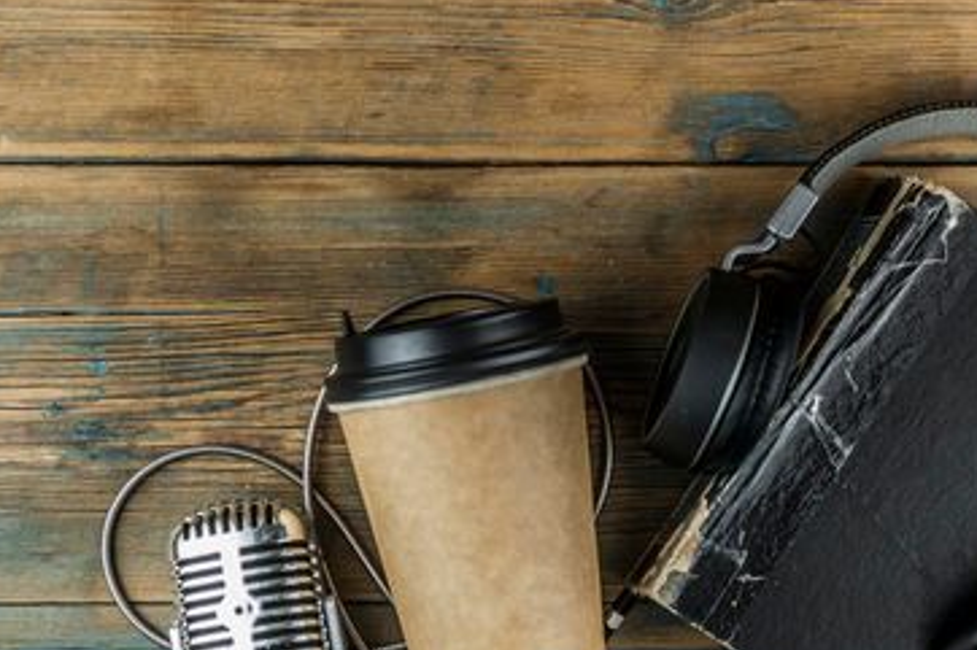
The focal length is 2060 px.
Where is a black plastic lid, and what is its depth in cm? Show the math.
Pixel: (449, 351)
Edges: (327, 381), (573, 333)
Size in the image = sqrt((573 - 327)**2 + (381 - 333)**2) = 251 px
Actual size ~ 8.6 cm
Distance from the camera = focal length * actual size / size in the image = 2060 * 8.6 / 251 = 70.6 cm
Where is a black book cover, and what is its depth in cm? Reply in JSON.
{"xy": [897, 457], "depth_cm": 75.8}
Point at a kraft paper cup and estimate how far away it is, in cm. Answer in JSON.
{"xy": [481, 505], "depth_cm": 73.2}
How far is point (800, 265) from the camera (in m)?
0.810
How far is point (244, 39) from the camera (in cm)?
80.9
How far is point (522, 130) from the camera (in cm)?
81.2
